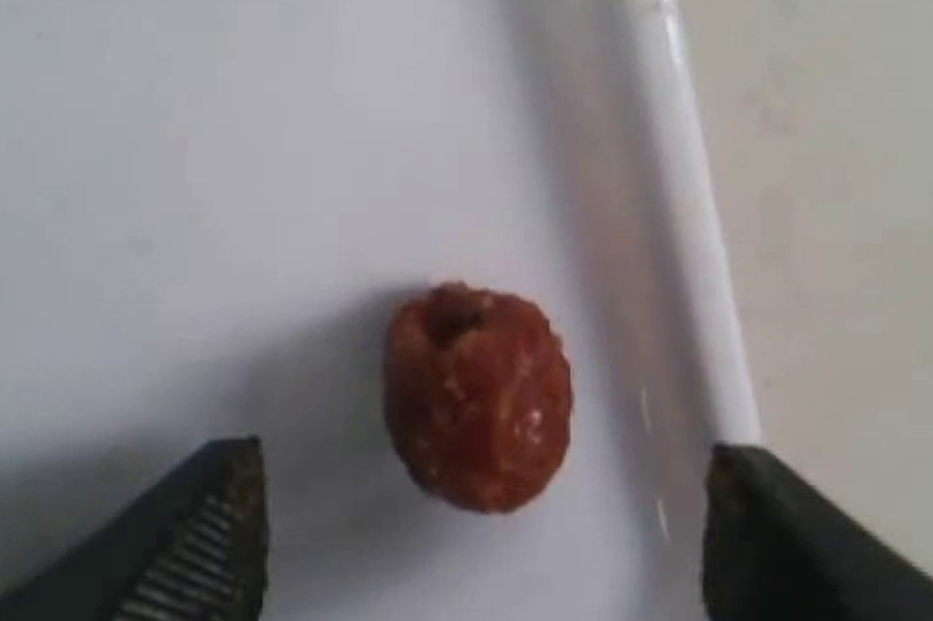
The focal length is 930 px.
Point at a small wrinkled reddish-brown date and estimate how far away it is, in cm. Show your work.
Pixel: (478, 380)
Endpoints: (477, 289), (477, 510)
Apparent size = 510 - 289 = 221 px
Real size ~ 2.8 cm
Distance = focal length * real size / apparent size = 930 * 2.8 / 221 = 11.8 cm
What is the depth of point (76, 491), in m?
0.13
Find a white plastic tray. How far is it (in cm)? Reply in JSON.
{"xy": [218, 100], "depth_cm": 11.6}
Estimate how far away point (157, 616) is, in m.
0.09
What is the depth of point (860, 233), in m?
0.14
